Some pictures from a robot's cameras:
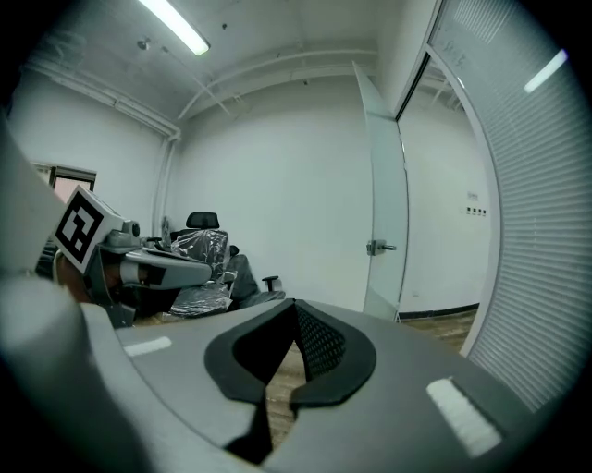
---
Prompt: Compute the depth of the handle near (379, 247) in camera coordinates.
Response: 60 cm

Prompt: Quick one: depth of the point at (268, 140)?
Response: 155 cm

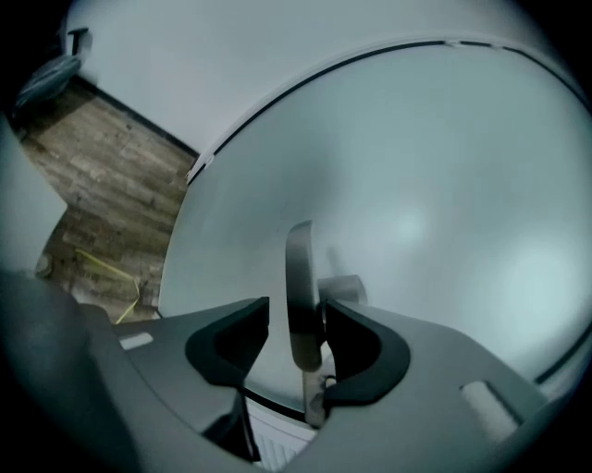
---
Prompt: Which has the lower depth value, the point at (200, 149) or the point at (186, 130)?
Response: the point at (186, 130)

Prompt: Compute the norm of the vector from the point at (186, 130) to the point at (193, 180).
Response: 37 cm

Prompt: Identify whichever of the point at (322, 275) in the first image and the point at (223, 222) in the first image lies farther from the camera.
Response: the point at (223, 222) in the first image

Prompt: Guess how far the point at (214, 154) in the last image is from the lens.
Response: 65 cm

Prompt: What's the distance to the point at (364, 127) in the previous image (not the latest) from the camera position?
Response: 130 cm

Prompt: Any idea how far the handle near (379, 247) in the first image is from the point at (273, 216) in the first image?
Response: 118 cm

